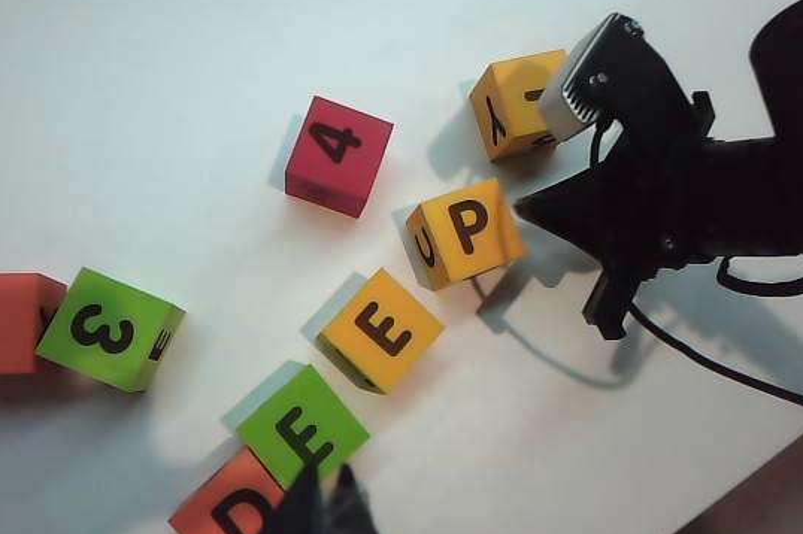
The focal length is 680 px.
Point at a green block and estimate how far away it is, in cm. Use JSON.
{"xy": [112, 330], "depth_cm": 35.2}
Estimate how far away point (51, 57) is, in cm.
42.9
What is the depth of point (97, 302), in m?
0.35
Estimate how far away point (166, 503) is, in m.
0.39
